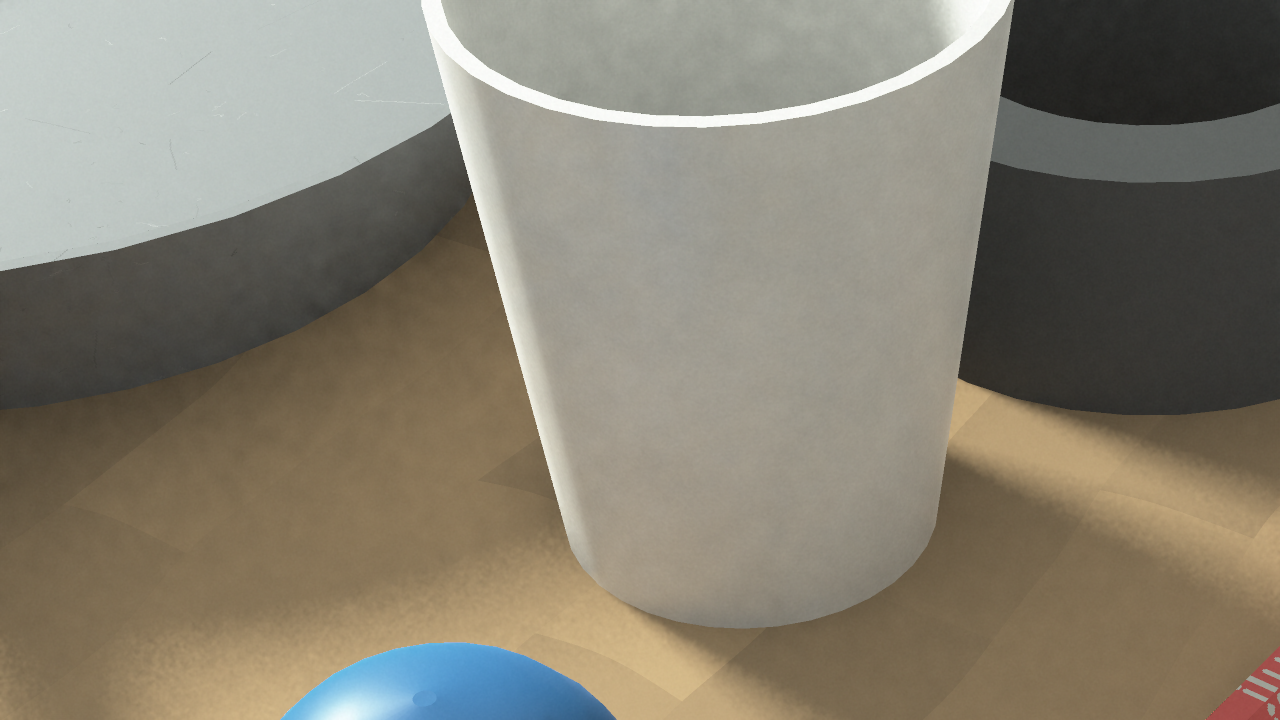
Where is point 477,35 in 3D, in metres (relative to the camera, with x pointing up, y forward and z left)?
(0.051, 0.510, 0.026)

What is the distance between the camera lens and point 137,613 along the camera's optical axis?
53.8cm

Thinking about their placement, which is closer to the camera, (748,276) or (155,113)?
(748,276)

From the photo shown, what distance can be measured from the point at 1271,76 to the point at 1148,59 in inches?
0.98

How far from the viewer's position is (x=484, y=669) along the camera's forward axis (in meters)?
0.430

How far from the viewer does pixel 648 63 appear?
1.773 feet

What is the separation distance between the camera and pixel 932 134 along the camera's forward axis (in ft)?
1.543

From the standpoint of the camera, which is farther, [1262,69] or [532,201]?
[1262,69]

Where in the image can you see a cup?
(733, 276)

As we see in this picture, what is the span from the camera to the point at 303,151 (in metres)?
0.648

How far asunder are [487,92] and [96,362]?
5.48 inches

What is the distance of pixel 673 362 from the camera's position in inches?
19.15

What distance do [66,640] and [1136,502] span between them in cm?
18.0

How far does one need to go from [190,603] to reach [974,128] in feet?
0.515

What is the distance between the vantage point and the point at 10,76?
0.681 m

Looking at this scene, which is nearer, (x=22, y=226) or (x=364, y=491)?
(x=364, y=491)

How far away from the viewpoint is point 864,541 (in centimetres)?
51.9

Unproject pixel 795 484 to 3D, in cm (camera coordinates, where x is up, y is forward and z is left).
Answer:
(-1.9, 50.4, -2.4)
